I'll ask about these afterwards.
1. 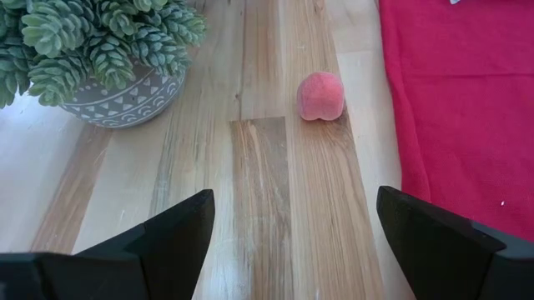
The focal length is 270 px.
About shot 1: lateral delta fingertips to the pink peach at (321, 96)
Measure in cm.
2.3 centimeters right
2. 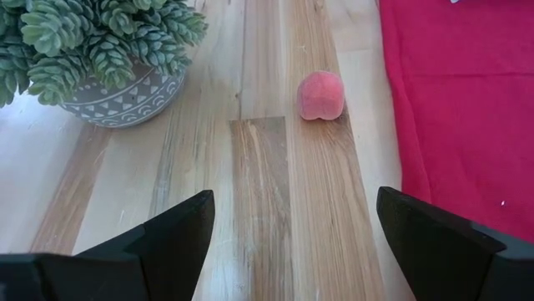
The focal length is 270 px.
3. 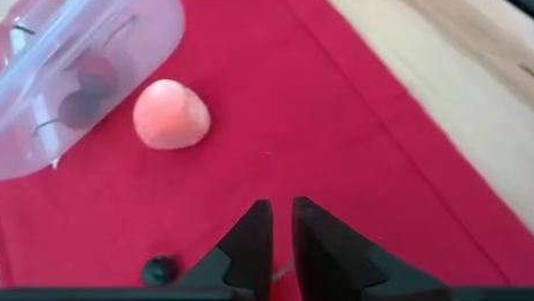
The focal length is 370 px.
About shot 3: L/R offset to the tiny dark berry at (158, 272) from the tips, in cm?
4.7 centimeters left
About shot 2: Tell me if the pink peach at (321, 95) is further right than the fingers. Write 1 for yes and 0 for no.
1
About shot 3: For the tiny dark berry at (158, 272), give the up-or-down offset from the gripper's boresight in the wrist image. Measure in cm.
4.9 centimeters down
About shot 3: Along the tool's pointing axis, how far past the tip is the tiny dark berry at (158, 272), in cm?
approx. 3.6 centimeters
